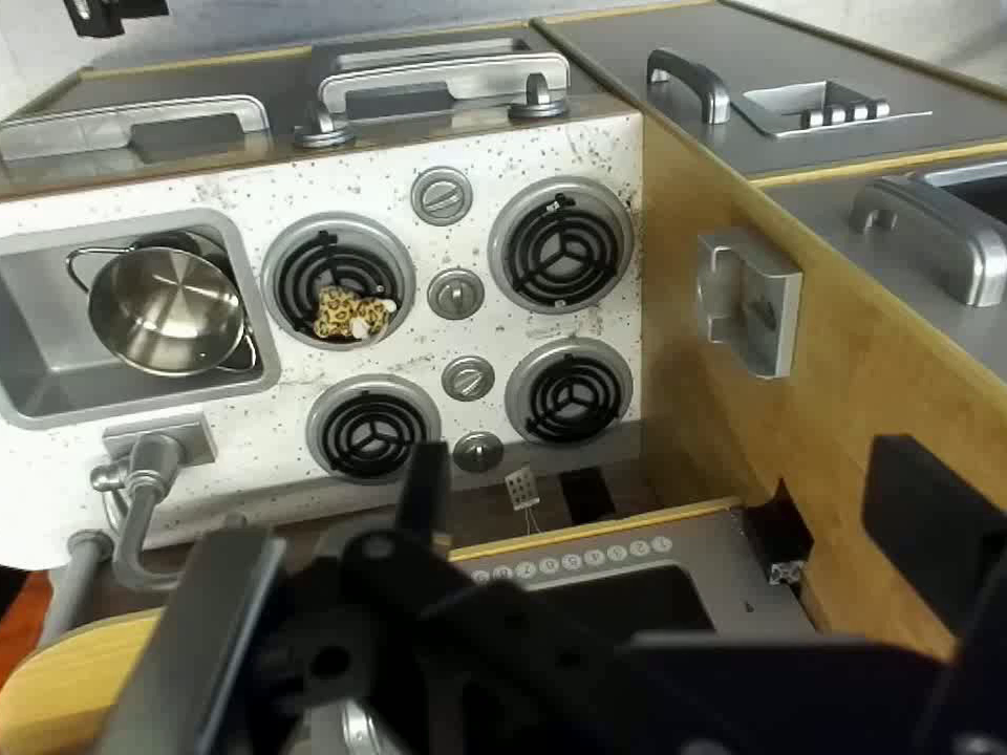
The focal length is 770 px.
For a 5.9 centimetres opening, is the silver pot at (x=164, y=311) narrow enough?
nope
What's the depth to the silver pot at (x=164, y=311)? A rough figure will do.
68 centimetres
